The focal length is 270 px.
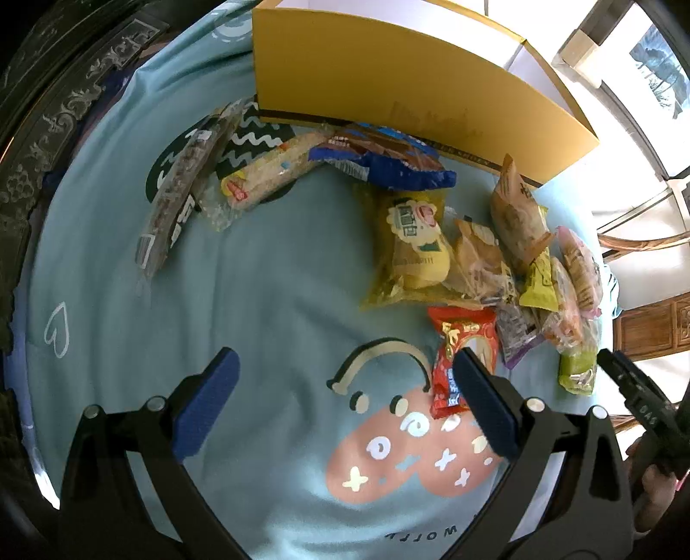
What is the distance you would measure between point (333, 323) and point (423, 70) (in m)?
0.19

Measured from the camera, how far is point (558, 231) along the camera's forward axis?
20.9 centimetres

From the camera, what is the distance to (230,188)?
17.3cm

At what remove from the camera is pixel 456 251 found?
0.589 feet

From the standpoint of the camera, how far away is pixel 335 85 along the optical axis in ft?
0.55

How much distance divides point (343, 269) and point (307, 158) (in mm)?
89

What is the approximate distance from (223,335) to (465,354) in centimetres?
14.7

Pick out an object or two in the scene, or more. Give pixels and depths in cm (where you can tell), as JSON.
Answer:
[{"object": "long clear-wrapped bar", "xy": [186, 185]}, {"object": "light blue cloth", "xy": [268, 310], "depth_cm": 17.2}, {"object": "pale roll", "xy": [276, 170], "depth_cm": 18.0}, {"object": "yellow box", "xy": [414, 86], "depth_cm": 15.9}, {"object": "red wrapper", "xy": [447, 359]}]

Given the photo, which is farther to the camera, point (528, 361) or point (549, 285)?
point (528, 361)

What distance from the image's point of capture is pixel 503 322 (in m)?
0.19

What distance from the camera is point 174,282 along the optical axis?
6.48 inches

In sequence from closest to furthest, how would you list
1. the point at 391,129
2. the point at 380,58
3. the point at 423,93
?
the point at 380,58, the point at 423,93, the point at 391,129

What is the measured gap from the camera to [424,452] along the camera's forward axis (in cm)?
16.0

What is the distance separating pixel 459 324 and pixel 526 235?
8.9cm

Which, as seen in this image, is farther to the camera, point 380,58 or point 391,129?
point 391,129

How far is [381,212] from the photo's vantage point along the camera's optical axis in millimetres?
171

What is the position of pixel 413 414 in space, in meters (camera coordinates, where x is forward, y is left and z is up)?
(0.167, -0.050, -0.101)

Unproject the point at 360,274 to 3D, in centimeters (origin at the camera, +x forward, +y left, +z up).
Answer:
(18.9, -1.2, 0.0)
